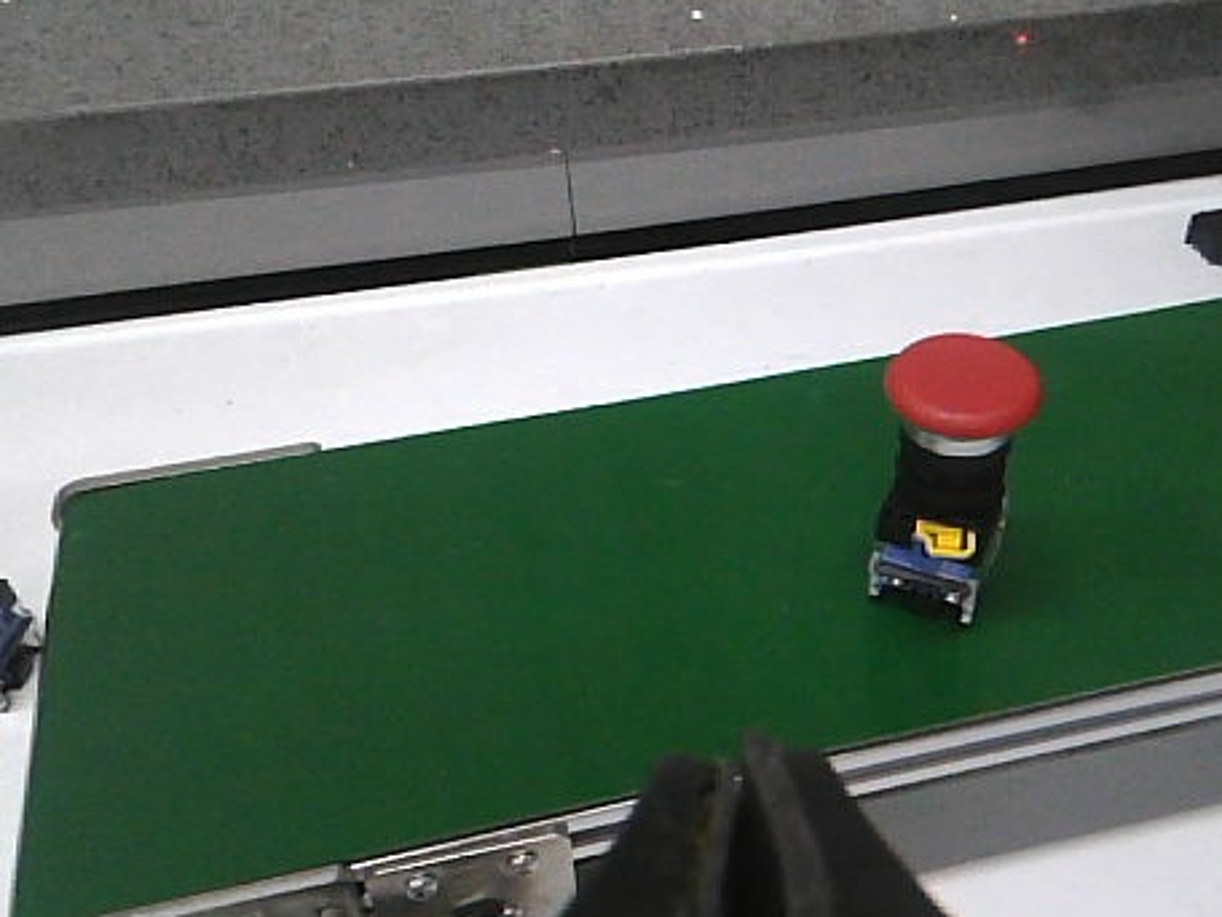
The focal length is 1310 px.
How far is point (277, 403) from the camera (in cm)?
53.8
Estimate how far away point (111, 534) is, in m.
0.391
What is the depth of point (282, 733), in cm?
34.2
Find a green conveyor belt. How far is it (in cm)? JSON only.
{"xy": [368, 650], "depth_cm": 36.1}
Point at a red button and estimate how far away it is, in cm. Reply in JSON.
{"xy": [958, 384], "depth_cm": 31.2}
